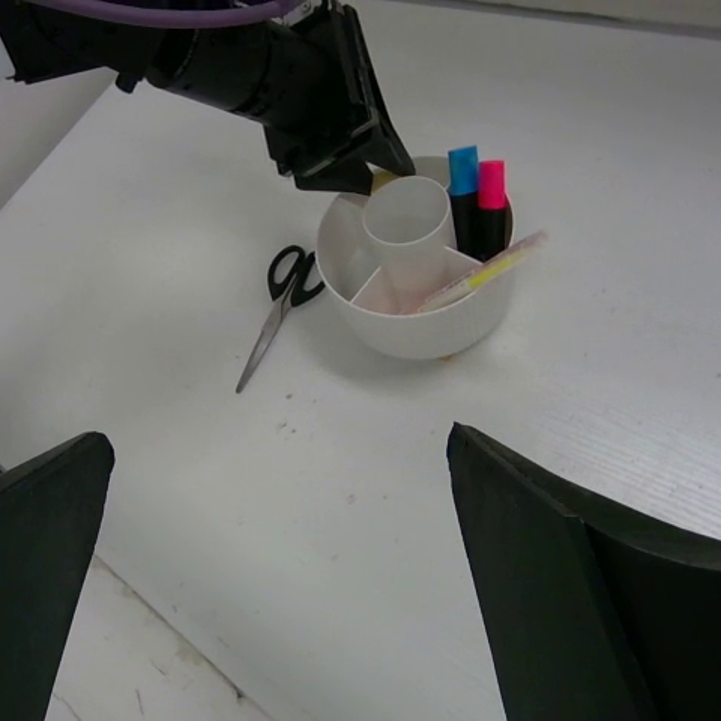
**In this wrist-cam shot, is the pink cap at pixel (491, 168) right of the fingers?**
yes

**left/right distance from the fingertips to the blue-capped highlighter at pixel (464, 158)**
right: 12.8 cm

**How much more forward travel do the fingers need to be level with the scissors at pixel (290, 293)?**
33.3 cm

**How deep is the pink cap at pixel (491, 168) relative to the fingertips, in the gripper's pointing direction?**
29.3 cm

